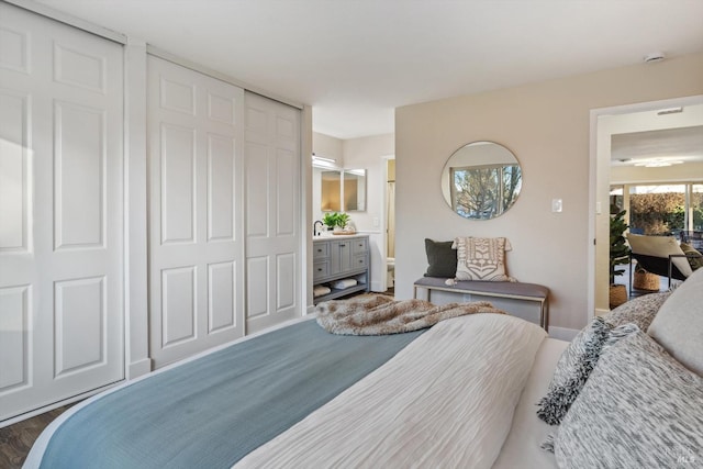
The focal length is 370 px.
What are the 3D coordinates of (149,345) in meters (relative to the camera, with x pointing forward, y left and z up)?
(2.71, 1.48, -0.81)

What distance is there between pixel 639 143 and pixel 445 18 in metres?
5.05

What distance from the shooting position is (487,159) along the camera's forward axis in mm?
3670

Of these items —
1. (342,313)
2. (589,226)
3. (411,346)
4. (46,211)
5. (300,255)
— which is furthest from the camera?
(300,255)

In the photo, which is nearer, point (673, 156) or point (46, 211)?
point (46, 211)

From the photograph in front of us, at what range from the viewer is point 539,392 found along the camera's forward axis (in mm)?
1192

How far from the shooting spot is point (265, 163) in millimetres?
3623

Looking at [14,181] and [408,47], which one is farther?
[408,47]

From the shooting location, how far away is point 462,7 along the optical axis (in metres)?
2.17

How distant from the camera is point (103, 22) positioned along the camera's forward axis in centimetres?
234

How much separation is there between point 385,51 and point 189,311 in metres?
2.51

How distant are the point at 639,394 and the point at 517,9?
2.26 m

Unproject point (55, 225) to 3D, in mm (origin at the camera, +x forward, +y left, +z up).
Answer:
(2246, 1797, 53)

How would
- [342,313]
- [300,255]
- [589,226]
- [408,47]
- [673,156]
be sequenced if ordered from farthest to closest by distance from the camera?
1. [673,156]
2. [300,255]
3. [589,226]
4. [408,47]
5. [342,313]

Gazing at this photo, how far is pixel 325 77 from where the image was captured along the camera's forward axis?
128 inches

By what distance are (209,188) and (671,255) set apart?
199 inches

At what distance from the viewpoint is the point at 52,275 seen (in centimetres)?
223

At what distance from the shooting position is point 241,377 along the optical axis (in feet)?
3.96

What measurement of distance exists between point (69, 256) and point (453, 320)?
232 centimetres

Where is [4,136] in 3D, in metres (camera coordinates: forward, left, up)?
(2.05, 1.92, 0.54)

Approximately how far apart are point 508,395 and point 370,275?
4.57 meters

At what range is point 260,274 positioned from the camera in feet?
11.9

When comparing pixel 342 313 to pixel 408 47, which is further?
pixel 408 47
